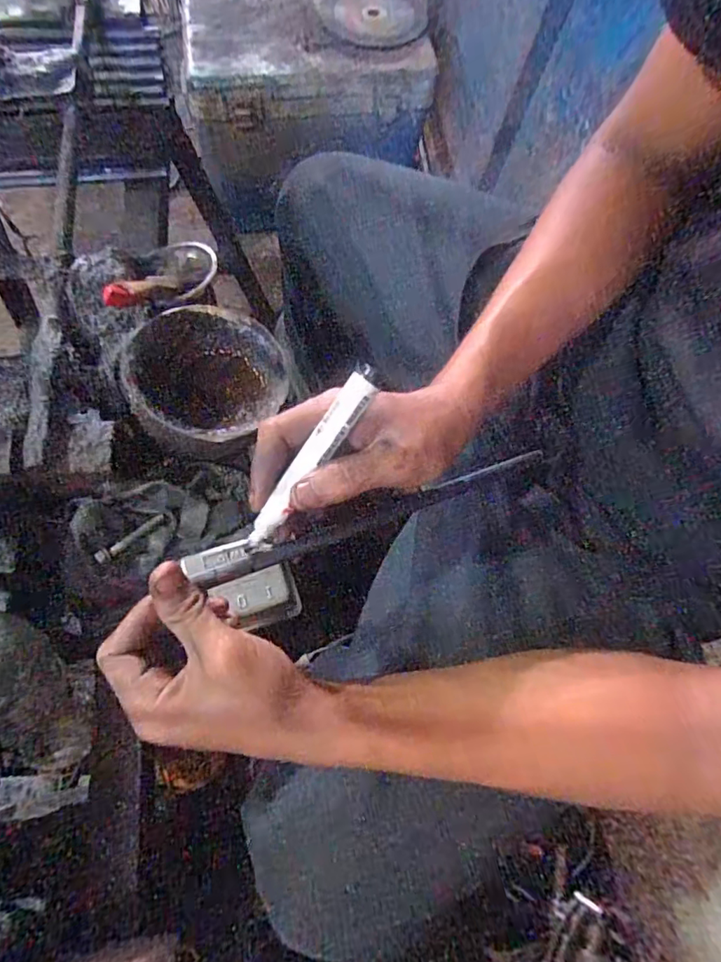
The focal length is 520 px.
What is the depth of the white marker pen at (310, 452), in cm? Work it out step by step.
Opposite edges: (370, 373), (252, 549)
Physical size across the view ≈ 11.9 cm
Size in the image = √((370 − 252)² + (549 − 373)²) = 212 px
Depth = focal length × physical size ÷ size in the image = 520 × 11.9 ÷ 212 = 29.2 cm
